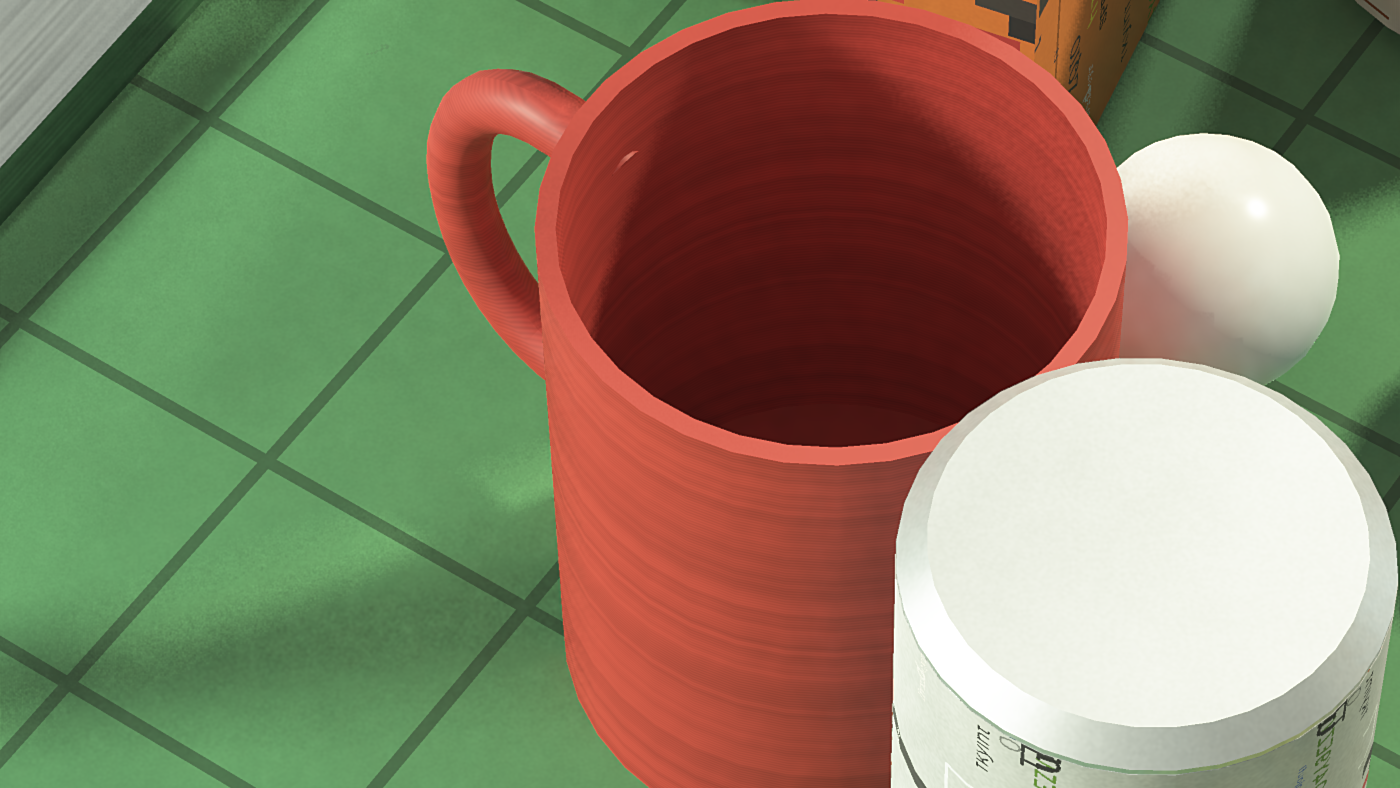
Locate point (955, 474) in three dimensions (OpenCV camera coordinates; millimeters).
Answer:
(34, 11, 685)

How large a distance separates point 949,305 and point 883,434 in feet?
0.11

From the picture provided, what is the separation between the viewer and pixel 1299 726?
26.18 inches

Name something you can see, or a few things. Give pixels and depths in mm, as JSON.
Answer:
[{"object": "mug", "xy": [781, 308], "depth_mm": 817}]

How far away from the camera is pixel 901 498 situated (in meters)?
0.72

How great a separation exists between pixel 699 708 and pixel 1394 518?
0.13 meters

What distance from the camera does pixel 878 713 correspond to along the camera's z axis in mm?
764

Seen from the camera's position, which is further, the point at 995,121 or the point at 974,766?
the point at 995,121

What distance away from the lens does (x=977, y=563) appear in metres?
0.68

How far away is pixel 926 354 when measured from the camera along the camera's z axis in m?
0.82

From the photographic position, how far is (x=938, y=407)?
832 mm

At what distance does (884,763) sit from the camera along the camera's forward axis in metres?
0.78

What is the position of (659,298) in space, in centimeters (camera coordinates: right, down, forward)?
(-0.6, -1.5, 80.0)

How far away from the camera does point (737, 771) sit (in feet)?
2.56

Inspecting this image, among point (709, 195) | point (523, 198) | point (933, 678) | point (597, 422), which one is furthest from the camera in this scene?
point (523, 198)

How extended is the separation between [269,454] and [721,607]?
0.394 ft

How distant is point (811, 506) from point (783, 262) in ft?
0.31

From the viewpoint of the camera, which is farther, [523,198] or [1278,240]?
[523,198]
